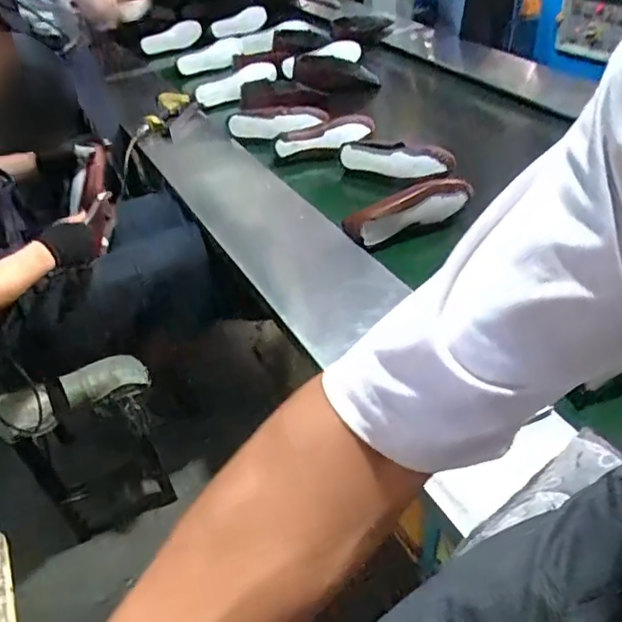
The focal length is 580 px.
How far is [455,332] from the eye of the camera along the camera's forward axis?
0.265 meters

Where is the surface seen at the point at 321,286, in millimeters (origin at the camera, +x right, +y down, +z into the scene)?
(19, -46, 1079)

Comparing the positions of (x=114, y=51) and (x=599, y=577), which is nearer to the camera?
(x=599, y=577)

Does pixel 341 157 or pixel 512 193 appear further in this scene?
pixel 341 157

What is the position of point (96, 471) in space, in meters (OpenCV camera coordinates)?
(-0.499, 0.374, 1.356)

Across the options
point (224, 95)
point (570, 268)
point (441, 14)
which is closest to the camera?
point (570, 268)

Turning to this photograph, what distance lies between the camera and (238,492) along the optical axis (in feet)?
0.910

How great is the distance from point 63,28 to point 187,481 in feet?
4.240

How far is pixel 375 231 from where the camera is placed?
3.758 ft

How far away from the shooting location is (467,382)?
10.45 inches

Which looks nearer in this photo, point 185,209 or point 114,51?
point 185,209

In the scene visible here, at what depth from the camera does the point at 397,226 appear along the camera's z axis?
1168mm

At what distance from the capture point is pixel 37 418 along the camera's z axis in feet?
3.804

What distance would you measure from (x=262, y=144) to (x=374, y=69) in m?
0.648

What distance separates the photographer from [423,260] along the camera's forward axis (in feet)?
4.089

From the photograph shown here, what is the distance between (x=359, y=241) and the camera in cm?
114.4

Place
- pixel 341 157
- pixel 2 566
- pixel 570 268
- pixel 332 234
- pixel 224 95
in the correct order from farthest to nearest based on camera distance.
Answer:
pixel 224 95, pixel 341 157, pixel 332 234, pixel 2 566, pixel 570 268

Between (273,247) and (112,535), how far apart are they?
2.692 ft

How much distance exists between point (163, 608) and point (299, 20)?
98.79 inches

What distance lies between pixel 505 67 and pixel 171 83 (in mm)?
1255

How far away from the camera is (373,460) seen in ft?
0.986

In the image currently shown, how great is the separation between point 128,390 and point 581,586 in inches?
38.77

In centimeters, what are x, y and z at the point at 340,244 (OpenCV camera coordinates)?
(6.0, -13.5, 117.4)
